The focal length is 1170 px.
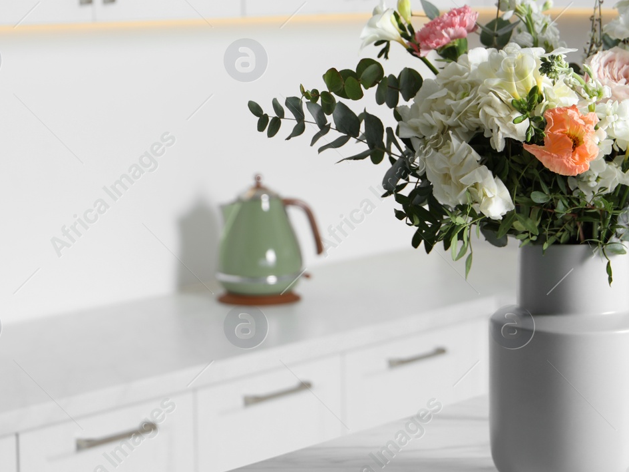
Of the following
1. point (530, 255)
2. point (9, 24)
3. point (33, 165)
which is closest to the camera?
point (530, 255)

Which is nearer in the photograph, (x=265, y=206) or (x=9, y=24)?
(x=9, y=24)

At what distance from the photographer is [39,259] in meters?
2.68

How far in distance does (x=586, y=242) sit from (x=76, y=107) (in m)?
1.73

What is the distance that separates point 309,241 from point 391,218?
32cm

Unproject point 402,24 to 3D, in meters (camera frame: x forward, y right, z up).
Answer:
(1.19, 0.09, 0.22)

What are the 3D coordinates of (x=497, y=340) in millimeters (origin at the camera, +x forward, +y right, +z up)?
(1247, 195, -112)

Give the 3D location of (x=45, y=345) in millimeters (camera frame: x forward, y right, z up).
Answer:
(2436, -548, -224)

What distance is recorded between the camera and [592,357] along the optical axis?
47.2 inches

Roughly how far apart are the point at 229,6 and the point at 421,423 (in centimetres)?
130

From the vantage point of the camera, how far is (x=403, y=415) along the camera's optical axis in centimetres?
272

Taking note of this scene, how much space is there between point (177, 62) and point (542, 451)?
188cm

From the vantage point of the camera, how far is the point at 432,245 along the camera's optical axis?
3.68 feet

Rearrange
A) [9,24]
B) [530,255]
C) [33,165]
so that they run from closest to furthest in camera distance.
[530,255], [9,24], [33,165]

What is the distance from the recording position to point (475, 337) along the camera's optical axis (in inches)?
112

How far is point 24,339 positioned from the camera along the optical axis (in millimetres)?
2490

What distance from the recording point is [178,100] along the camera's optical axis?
291 centimetres

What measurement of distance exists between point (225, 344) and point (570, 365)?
4.28 ft

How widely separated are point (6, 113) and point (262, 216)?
2.01 feet

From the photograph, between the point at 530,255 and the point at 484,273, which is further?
the point at 484,273

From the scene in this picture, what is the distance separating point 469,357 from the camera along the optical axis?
2.84m

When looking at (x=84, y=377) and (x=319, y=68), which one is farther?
(x=319, y=68)

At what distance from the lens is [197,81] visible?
295 cm
